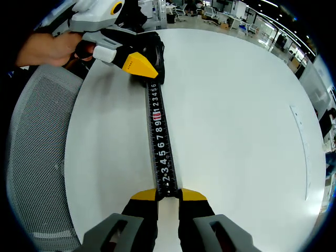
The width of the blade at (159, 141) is twenty-one millimetres.
